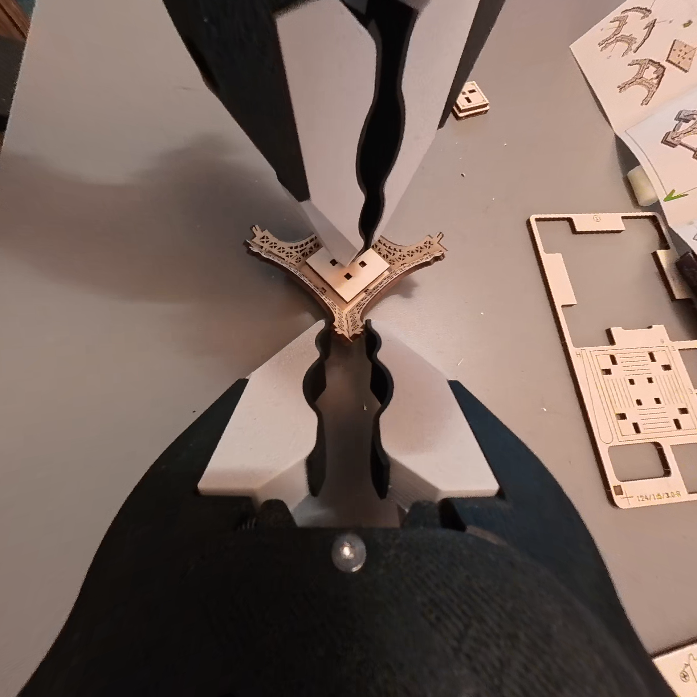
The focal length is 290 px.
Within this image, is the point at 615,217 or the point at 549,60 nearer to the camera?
the point at 615,217

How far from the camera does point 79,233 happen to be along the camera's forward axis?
16.1cm

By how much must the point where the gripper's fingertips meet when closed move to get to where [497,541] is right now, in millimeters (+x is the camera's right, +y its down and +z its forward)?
(28, 51, -98)

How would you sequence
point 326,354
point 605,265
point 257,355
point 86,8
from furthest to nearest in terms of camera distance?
point 86,8, point 605,265, point 257,355, point 326,354

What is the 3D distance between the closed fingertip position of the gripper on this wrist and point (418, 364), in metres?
0.06

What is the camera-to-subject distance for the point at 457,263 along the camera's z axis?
0.17m

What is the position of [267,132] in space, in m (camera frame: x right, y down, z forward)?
(-0.019, -0.050, 0.068)

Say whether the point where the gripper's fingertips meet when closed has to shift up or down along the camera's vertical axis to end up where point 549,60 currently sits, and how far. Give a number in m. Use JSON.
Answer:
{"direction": "up", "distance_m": 0.211}

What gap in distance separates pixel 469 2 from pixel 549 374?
15.3 centimetres

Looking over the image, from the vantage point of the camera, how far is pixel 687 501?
0.470 feet

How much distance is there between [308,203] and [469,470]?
0.09 metres

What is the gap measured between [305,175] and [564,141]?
0.746ft

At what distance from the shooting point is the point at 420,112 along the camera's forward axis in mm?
92

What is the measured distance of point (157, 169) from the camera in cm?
17.6

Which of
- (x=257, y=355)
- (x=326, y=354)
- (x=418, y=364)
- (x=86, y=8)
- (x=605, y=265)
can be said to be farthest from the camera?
(x=86, y=8)

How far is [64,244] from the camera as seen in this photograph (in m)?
0.16

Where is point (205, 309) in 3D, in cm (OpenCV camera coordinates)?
(-7.6, -2.1, 15.4)

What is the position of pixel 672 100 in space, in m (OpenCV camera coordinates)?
(0.214, -0.165, 0.194)

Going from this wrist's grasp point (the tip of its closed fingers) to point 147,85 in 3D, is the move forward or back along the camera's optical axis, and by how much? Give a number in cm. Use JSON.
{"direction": "forward", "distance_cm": 4.0}

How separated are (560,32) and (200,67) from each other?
339mm

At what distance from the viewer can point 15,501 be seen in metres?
0.12

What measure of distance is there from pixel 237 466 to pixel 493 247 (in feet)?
0.59

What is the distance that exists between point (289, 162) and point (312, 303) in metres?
0.09

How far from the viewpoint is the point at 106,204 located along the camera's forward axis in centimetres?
16.7

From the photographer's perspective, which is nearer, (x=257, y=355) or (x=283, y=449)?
(x=283, y=449)

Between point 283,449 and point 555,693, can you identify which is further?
point 283,449

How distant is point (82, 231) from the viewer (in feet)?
0.53
